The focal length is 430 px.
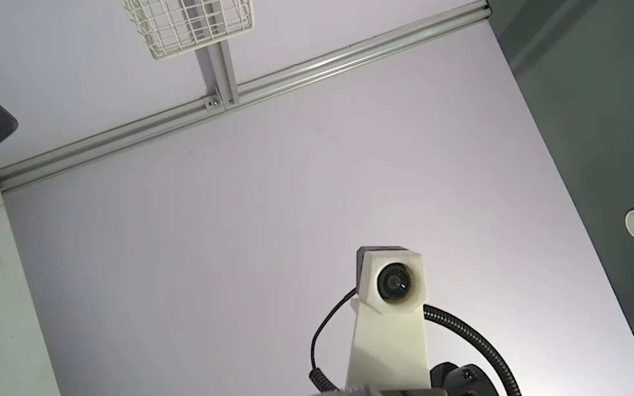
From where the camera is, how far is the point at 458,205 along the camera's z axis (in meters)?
0.81

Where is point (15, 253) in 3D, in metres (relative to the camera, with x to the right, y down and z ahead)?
(-0.455, 0.081, 0.685)

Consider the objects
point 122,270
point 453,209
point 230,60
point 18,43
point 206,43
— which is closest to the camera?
point 206,43

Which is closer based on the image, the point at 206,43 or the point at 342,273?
the point at 206,43

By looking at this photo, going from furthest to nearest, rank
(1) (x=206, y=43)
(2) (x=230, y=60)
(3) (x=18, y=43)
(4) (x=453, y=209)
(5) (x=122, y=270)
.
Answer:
(4) (x=453, y=209) → (5) (x=122, y=270) → (2) (x=230, y=60) → (3) (x=18, y=43) → (1) (x=206, y=43)

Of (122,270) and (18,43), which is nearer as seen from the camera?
(18,43)

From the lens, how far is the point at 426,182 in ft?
2.68

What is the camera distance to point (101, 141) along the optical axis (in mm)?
778

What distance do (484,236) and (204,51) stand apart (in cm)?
57.1

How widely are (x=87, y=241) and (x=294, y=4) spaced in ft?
1.63

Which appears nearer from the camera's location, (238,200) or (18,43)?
(18,43)

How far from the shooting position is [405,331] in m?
0.25

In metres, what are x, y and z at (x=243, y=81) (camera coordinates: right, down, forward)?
(-0.130, -0.196, 0.808)

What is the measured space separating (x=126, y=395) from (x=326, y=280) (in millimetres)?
363

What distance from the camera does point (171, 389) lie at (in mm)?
712

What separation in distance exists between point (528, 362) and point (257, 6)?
0.71m

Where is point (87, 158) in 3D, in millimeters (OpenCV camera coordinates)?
(-391, -61, 774)

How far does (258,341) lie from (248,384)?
65mm

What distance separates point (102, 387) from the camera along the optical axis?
702 millimetres

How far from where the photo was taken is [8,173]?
756 millimetres

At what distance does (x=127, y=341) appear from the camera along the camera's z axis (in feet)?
2.37

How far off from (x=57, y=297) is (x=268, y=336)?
34.6 centimetres

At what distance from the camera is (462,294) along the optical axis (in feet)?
2.54
